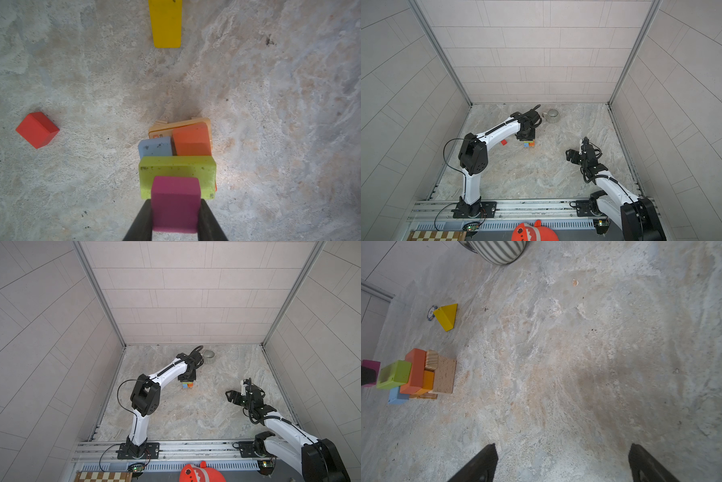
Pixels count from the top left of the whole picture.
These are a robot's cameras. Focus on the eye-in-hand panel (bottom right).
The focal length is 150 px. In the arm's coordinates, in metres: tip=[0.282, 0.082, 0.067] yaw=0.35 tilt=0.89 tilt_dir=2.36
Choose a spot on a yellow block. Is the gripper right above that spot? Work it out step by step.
Yellow block: pixel (446, 317)
Going straight down, the gripper lands at: (587, 442)
Gap right in the picture: about -0.276 m
Gap up in the picture: about 0.209 m
Picture right, in the arm's axes = (cos(yaw), sin(yaw)) = (cos(0.35), sin(0.35)) = (0.939, 0.343)
Picture up, in the arm's axes = (-sin(yaw), cos(yaw)) = (-0.343, 0.939)
Move = gap right * picture right + gap up * picture up = -0.276 * (0.939, 0.343) + 0.209 * (-0.343, 0.939) = (-0.331, 0.102) m
New position = tip + move = (0.282, 0.082) + (-0.331, 0.102) = (-0.049, 0.184) m
Length of the move = sqrt((-0.331)^2 + 0.102^2) = 0.346 m
Lined up (within 0.02 m)? 0.346 >= 0.02, so no
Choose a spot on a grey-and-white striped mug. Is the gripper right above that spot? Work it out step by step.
Grey-and-white striped mug: pixel (493, 242)
Going straight down, the gripper lands at: (587, 442)
Gap right in the picture: about -0.110 m
Gap up in the picture: about 0.254 m
Picture right, in the arm's axes = (cos(yaw), sin(yaw)) = (cos(0.35), sin(0.35)) = (0.939, 0.343)
Picture up, in the arm's axes = (-sin(yaw), cos(yaw)) = (-0.343, 0.939)
Move = gap right * picture right + gap up * picture up = -0.110 * (0.939, 0.343) + 0.254 * (-0.343, 0.939) = (-0.190, 0.201) m
New position = tip + move = (0.282, 0.082) + (-0.190, 0.201) = (0.092, 0.283) m
Length of the move = sqrt((-0.190)^2 + 0.201^2) = 0.277 m
Lined up (within 0.02 m)? 0.277 >= 0.02, so no
